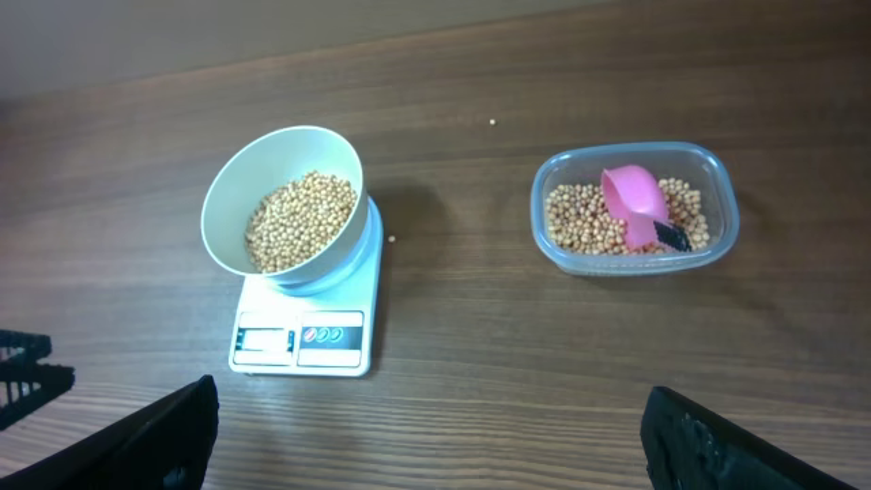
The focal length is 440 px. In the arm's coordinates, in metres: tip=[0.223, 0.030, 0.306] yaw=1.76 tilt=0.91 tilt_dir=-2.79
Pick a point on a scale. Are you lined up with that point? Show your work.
Scale: at (304, 327)
Where the gripper would land if it went straight down: (506, 451)
Error right in the picture ≈ -0.194 m
Error up in the picture ≈ 0.113 m
Picture right, in the arm's axes = (cos(yaw), sin(yaw)) = (cos(1.76), sin(1.76)) = (-0.188, 0.982)
Picture up, in the arm's axes = (-sin(yaw), cos(yaw)) = (-0.982, -0.188)
Move = error right × picture right + error up × picture up = -0.194 × (-0.188, 0.982) + 0.113 × (-0.982, -0.188) = (-0.074, -0.212) m
Target = tip + move = (0.223, 0.030) + (-0.074, -0.212) = (0.149, -0.182) m
Length of the move = √((-0.074)² + (-0.212)²) = 0.225 m
Lined up (within 0.02 m)? 0.225 ≥ 0.02, so no
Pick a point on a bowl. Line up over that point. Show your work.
Bowl: at (682, 161)
Where the gripper would land if it went straight down: (506, 451)
Error right in the picture ≈ 0.174 m
Error up in the picture ≈ 0.231 m
Picture right, in the arm's axes = (cos(yaw), sin(yaw)) = (cos(1.76), sin(1.76)) = (-0.188, 0.982)
Picture up, in the arm's axes = (-sin(yaw), cos(yaw)) = (-0.982, -0.188)
Move = error right × picture right + error up × picture up = 0.174 × (-0.188, 0.982) + 0.231 × (-0.982, -0.188) = (-0.260, 0.127) m
Target = tip + move = (0.223, 0.030) + (-0.260, 0.127) = (-0.037, 0.157) m
Length of the move = √((-0.260)² + 0.127²) = 0.289 m
Lined up already (within 0.02 m)? 0.289 ≥ 0.02, so no
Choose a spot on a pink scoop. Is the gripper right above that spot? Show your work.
Pink scoop: at (630, 188)
Where the gripper would land if it went straight down: (506, 451)
Error right in the picture ≈ 0.117 m
Error up in the picture ≈ 0.191 m
Picture right, in the arm's axes = (cos(yaw), sin(yaw)) = (cos(1.76), sin(1.76)) = (-0.188, 0.982)
Picture up, in the arm's axes = (-sin(yaw), cos(yaw)) = (-0.982, -0.188)
Move = error right × picture right + error up × picture up = 0.117 × (-0.188, 0.982) + 0.191 × (-0.982, -0.188) = (-0.210, 0.079) m
Target = tip + move = (0.223, 0.030) + (-0.210, 0.079) = (0.013, 0.109) m
Length of the move = √((-0.210)² + 0.079²) = 0.224 m
Lined up (within 0.02 m)? 0.224 ≥ 0.02, so no
